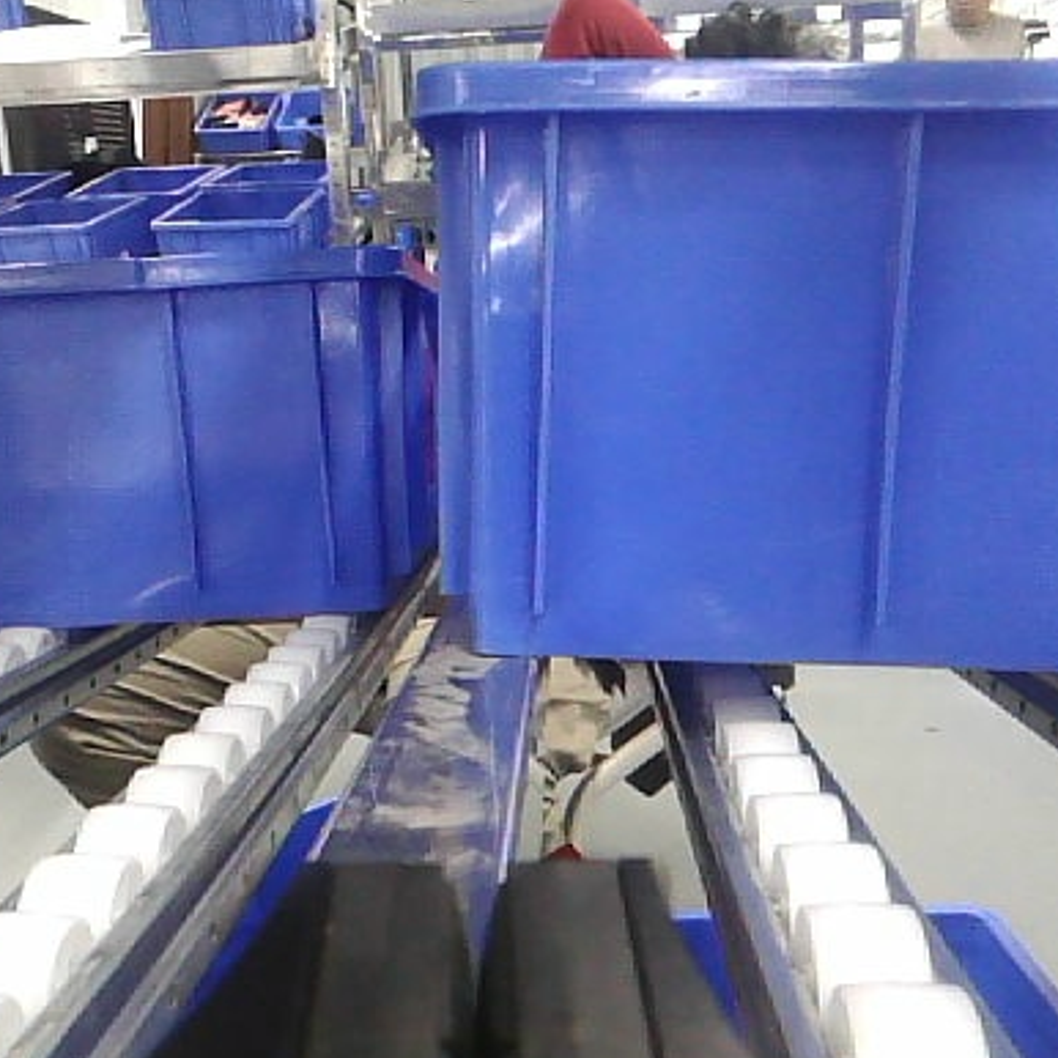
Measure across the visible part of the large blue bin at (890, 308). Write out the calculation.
Physical size: about 17.3 cm
Edges: (890, 67), (890, 659)
Apparent size = 659 - 67 = 592 px
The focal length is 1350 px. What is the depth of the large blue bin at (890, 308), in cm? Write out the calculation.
Distance from the camera = focal length * physical size / apparent size = 1350 * 17.3 / 592 = 39.5 cm
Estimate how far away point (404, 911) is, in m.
0.097
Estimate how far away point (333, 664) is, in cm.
58.0
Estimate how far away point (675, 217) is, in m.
0.389
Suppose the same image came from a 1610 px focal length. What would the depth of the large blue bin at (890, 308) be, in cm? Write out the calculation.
Distance from the camera = focal length * physical size / apparent size = 1610 * 17.3 / 592 = 47.0 cm
